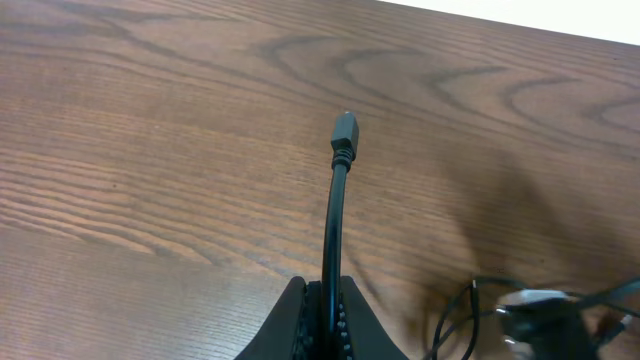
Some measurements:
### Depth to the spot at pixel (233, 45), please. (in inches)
Close to 15.4 in.

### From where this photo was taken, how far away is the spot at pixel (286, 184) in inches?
Maybe 14.0 in.

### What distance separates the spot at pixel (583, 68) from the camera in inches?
Close to 15.7 in.

